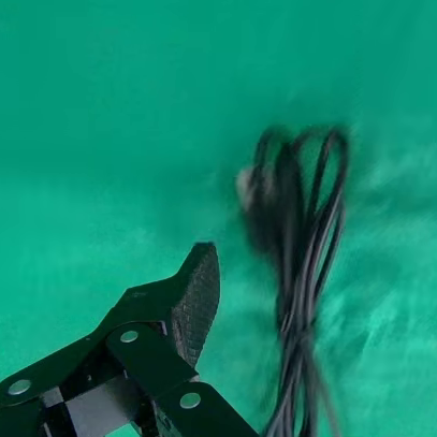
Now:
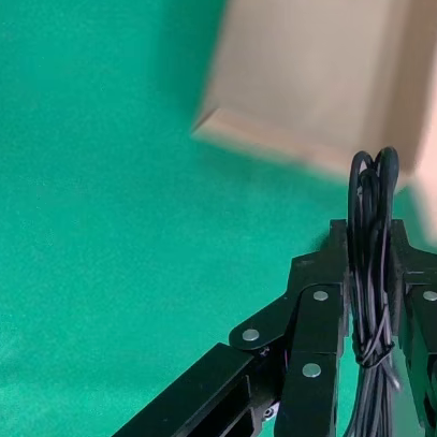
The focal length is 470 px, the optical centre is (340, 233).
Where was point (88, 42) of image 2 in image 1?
out of view
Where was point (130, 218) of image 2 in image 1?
out of view
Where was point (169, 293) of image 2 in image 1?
out of view
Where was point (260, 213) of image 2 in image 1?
out of view
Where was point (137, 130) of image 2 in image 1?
out of view
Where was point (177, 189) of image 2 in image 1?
out of view
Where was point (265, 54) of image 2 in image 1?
out of view
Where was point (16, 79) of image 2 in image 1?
out of view
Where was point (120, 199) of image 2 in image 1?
out of view
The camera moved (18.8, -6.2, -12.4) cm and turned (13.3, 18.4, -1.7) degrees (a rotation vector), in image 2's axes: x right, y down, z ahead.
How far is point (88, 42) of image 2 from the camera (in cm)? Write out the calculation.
Same point in image 1: out of view, so can't triangulate
Estimated depth ≈ 33.1 cm
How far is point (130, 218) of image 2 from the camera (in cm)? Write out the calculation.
Same point in image 1: out of view, so can't triangulate
Estimated depth ≈ 34.7 cm
